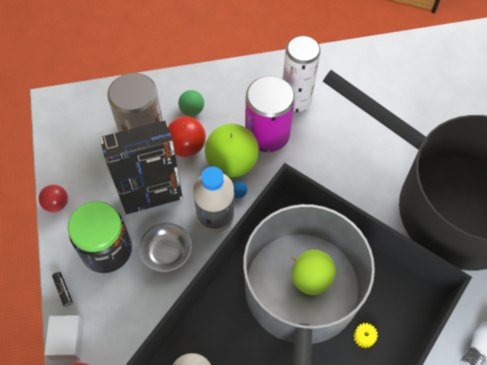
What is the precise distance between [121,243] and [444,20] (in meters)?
1.650

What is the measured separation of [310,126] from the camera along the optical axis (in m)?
1.014

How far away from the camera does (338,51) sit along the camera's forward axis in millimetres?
1088

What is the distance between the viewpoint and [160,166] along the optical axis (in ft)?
2.763

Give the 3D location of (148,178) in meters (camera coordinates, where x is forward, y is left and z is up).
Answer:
(0.860, 0.134, 0.006)

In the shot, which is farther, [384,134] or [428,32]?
[428,32]

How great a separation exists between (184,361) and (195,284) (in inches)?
3.91

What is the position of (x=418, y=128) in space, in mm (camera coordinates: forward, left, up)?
(1014, -290, 90)

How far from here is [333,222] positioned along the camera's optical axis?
85.4cm

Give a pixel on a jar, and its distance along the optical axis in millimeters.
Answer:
(100,236), 815 millimeters

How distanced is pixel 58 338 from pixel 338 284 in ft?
1.284

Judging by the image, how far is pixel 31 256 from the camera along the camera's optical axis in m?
1.690

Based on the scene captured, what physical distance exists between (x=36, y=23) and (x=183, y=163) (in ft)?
4.451

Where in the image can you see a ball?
(191, 103)

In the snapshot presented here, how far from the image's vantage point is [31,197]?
5.822 ft

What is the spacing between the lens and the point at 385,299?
87.4 cm

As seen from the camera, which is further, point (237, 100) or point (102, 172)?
point (237, 100)

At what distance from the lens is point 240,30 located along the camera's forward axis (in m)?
2.075

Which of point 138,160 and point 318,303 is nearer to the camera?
point 138,160
